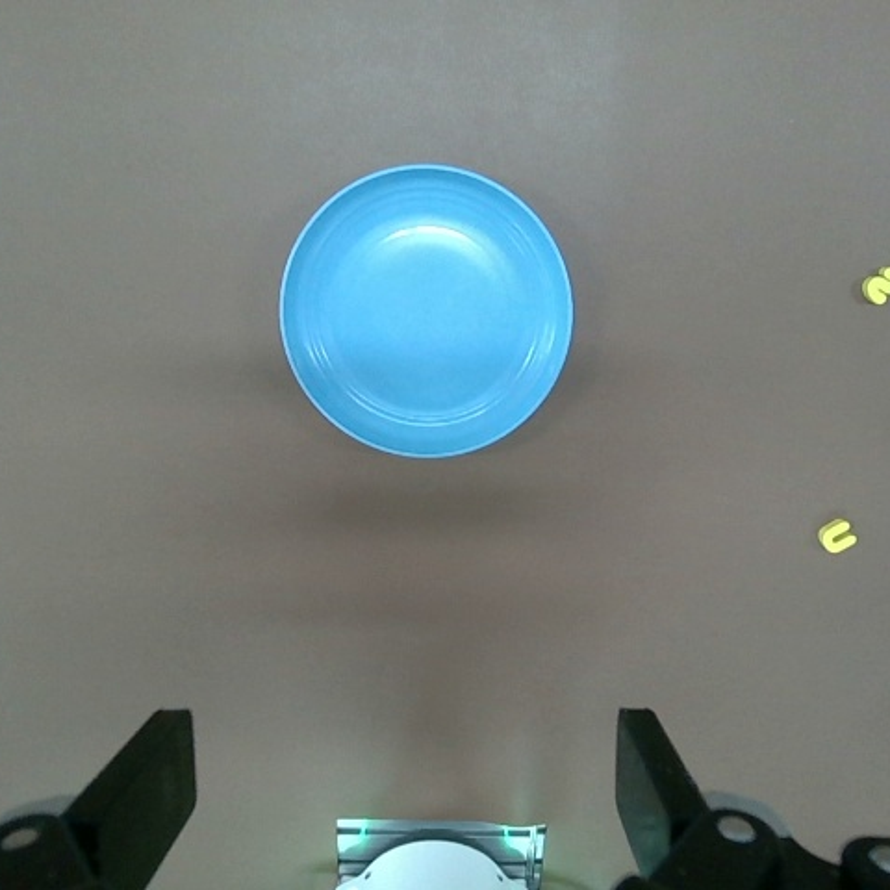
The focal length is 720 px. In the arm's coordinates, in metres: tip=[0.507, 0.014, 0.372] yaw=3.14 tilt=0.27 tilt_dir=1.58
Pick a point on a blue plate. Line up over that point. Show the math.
Blue plate: at (429, 310)
Going straight down, the gripper lands at: (434, 356)
Gap right in the image ≈ -0.003 m
Gap up in the image ≈ 0.032 m
Image right, in the arm's axes = (cos(yaw), sin(yaw)) = (cos(3.14), sin(3.14)) = (-1.000, 0.002)
Image up, in the arm's axes = (-sin(yaw), cos(yaw)) = (-0.002, -1.000)
Move = gap right * image right + gap up * image up = -0.003 * (-1.000, 0.002) + 0.032 * (-0.002, -1.000) = (0.003, -0.032) m
Goal = tip + move = (0.507, 0.014) + (0.003, -0.032) = (0.510, -0.018) m
Distance to move = sqrt(0.003^2 + (-0.032)^2) = 0.032 m
Lined up already (within 0.02 m)? 0.032 >= 0.02, so no
